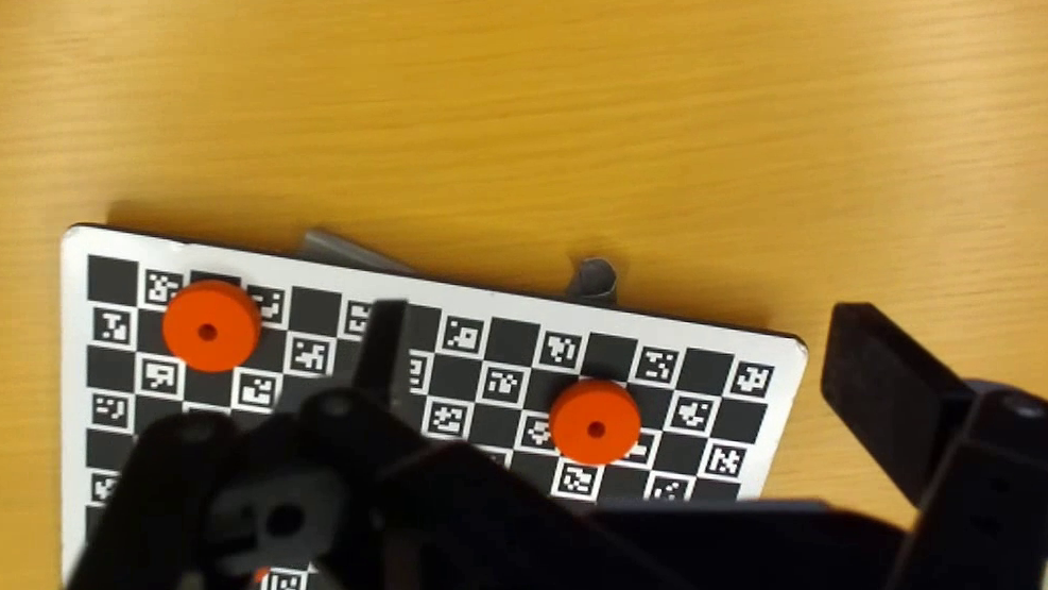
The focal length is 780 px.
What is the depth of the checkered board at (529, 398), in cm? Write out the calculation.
True span ~ 30.3 cm
Edges: (62, 398), (792, 398)
Apparent span = 792 - 62 = 730 px
Distance from the camera = focal length * true span / apparent span = 780 * 30.3 / 730 = 32.4 cm
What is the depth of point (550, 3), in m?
0.298
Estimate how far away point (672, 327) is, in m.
0.311
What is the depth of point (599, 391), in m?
0.311
